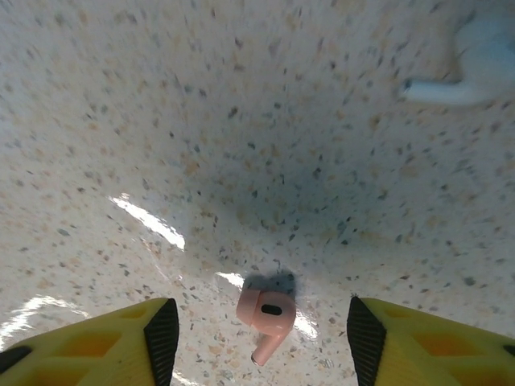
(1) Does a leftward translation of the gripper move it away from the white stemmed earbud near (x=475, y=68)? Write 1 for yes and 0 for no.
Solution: 1
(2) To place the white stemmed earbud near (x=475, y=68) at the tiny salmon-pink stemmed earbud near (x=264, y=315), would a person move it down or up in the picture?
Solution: down
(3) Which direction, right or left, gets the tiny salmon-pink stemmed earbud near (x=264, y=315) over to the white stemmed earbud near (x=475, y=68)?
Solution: right
